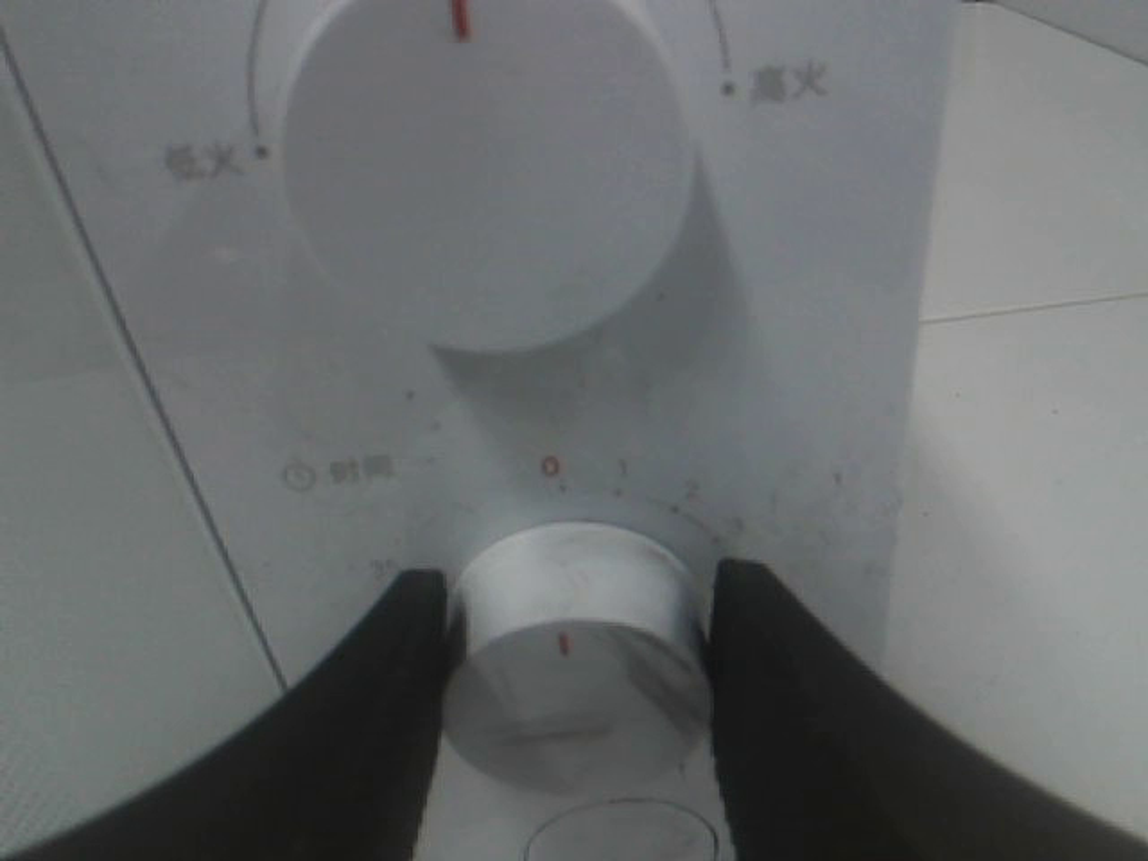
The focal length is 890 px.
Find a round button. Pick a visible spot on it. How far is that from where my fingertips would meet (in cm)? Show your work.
Where the fingertips would meet: pixel (574, 629), depth ~ 12.0 cm
Round button: pixel (488, 187), depth ~ 8.0 cm
Ahead = object depth - fingertip depth = 8.0 - 12.0 = -4.0 cm
Right of the fingertips ~ -0.8 cm
Down from the fingertips ~ -5.0 cm
Distance = sqrt(ahead**2 + right**2 + down**2) = sqrt((-4.0)**2 + (-0.8)**2 + (-5.0)**2) = 6.5 cm
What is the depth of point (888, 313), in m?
0.11
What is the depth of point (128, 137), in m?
0.09
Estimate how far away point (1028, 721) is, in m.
0.23
